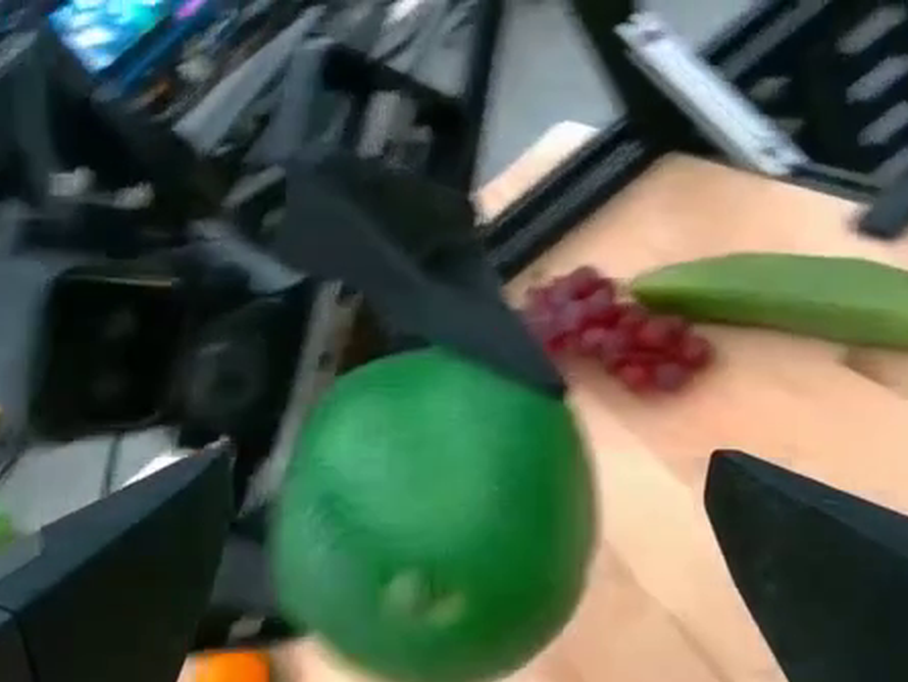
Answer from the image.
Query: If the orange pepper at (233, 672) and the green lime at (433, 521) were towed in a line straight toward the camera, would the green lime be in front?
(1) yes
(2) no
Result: 1
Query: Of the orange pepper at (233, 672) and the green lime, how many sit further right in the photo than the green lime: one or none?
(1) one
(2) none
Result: 2
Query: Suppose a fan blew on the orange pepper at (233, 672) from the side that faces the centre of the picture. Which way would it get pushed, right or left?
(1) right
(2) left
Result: 2
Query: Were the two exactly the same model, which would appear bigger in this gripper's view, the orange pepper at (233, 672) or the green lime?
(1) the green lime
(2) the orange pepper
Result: 1
